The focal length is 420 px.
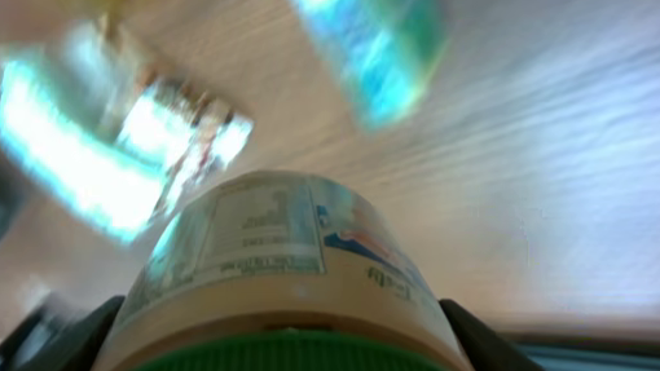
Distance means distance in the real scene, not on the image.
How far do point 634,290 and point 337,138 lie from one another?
0.626 feet

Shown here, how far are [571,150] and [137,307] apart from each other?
20.8cm

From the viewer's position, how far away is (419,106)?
0.222m

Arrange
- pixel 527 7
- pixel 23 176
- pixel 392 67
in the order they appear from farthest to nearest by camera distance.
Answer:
pixel 23 176 > pixel 527 7 > pixel 392 67

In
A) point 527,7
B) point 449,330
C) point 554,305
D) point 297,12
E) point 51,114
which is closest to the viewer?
point 449,330

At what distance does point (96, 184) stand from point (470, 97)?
0.250 meters

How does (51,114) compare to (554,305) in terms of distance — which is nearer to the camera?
(51,114)

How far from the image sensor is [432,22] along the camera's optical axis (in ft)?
0.584

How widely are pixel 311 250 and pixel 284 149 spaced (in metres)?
0.211

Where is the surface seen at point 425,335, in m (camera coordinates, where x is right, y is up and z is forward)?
(0.015, -0.023, 0.067)

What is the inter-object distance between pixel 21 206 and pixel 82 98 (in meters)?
0.371

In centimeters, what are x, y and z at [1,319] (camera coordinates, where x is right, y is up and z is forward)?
(-61.6, -25.4, 74.5)

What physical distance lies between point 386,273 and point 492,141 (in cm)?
16.7

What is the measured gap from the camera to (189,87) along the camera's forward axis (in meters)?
0.257

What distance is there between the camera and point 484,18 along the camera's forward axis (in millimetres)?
182

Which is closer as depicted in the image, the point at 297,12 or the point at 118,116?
the point at 297,12

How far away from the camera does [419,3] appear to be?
0.168m

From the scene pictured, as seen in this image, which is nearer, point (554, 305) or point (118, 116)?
point (118, 116)

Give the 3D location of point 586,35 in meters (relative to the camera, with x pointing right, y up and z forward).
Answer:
(0.103, 0.061, 0.174)

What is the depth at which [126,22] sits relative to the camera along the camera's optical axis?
251 millimetres

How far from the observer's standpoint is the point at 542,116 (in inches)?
8.04

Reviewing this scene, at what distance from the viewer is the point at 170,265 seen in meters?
0.076

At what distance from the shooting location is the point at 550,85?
0.632 feet
